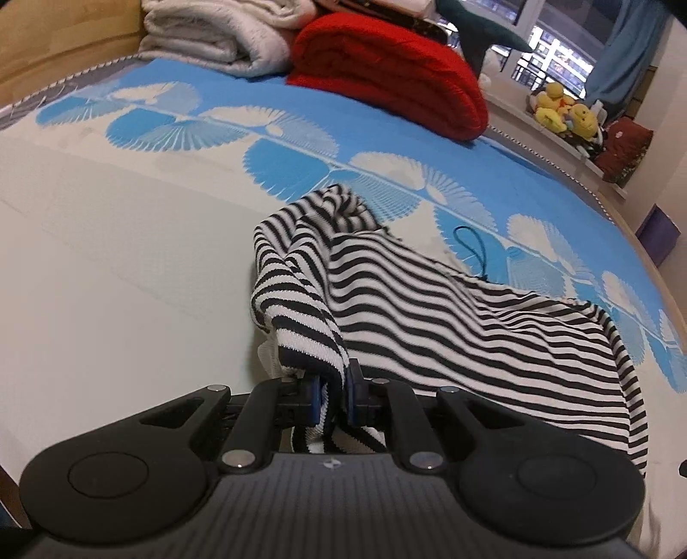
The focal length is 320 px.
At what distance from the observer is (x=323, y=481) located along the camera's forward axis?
0.176 ft

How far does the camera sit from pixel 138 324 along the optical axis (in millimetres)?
221

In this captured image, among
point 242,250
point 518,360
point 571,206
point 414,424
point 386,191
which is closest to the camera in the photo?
point 414,424

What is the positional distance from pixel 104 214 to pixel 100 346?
0.563 ft

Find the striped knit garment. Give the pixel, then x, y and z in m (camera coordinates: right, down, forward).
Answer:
[429, 301], at (0.076, 0.012, 0.252)

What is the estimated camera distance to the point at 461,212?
49.4cm

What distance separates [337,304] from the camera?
0.744 feet

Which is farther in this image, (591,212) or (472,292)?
(591,212)

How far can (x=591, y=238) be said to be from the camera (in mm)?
674

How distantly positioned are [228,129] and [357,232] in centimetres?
34.8

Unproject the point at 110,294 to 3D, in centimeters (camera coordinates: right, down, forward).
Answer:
(-19.5, 0.8, 22.9)

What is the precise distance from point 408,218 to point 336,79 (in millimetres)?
565

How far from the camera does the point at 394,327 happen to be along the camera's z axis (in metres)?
0.220

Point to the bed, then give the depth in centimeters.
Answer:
[107,280], 23.7 centimeters

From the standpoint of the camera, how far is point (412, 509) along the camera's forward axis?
0.045m

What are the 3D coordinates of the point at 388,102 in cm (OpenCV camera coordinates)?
(14.4, -49.7, 76.0)

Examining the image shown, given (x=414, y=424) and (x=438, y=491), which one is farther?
(x=414, y=424)

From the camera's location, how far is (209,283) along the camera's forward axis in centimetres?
26.8

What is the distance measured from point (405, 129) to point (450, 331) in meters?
0.640
